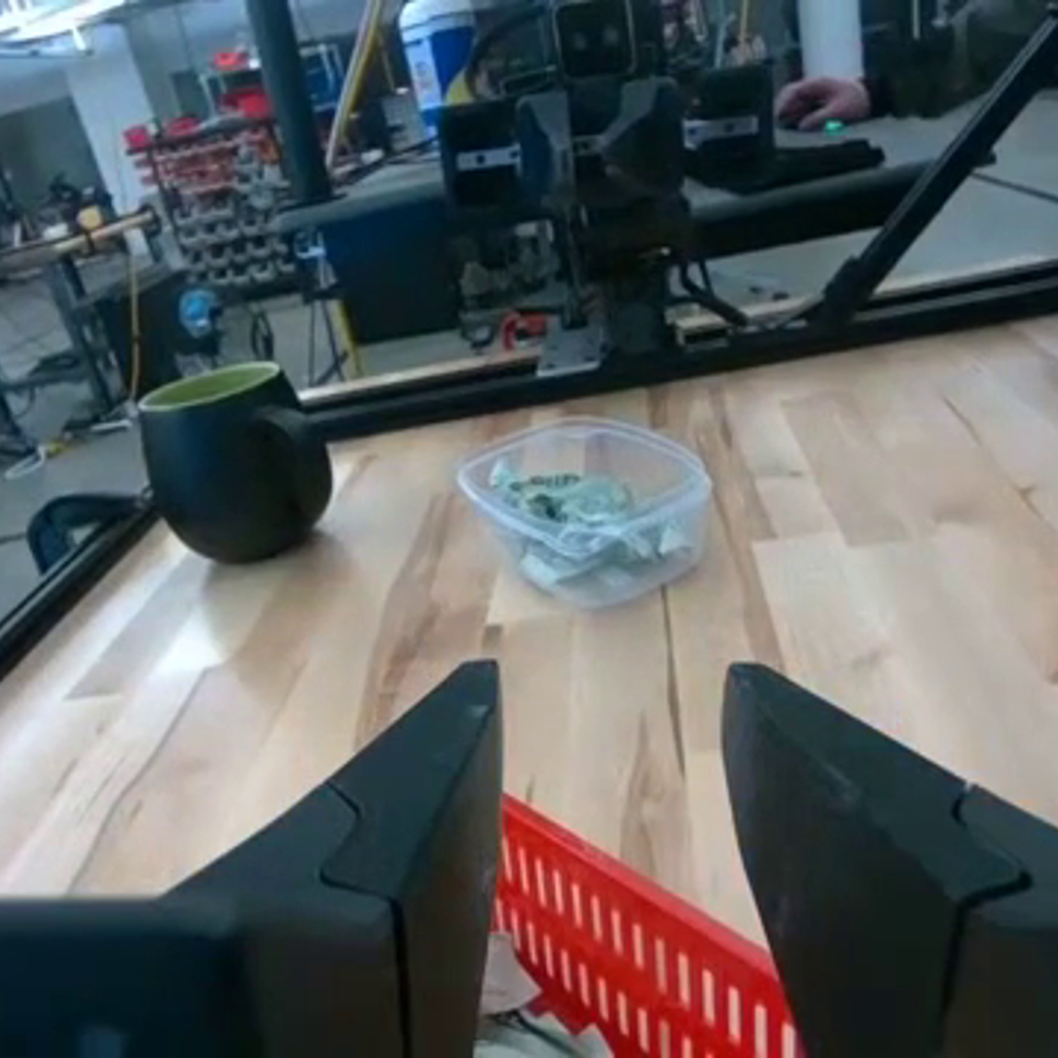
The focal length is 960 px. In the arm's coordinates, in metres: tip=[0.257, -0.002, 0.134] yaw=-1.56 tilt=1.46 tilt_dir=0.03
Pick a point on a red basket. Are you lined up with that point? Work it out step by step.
Red basket: at (648, 974)
Going straight down, the gripper lands: below the image
Offset right in the image ~ -0.008 m
Offset up in the image ~ 0.067 m
Image right, in the arm's axes = (cos(yaw), sin(yaw)) = (cos(-1.56), sin(-1.56)) = (0.011, -1.000)
Image up, in the arm's axes = (-sin(yaw), cos(yaw)) = (1.000, 0.011)
Move = offset right * image right + offset up * image up = -0.008 * (0.011, -1.000) + 0.067 * (1.000, 0.011) = (0.067, 0.009) m
New position = tip + move = (0.257, -0.002) + (0.067, 0.009) = (0.324, 0.007) m
Length of the move = sqrt(0.067**2 + 0.009**2) = 0.068 m
Lined up (within 0.02 m)? 0.068 >= 0.02, so no
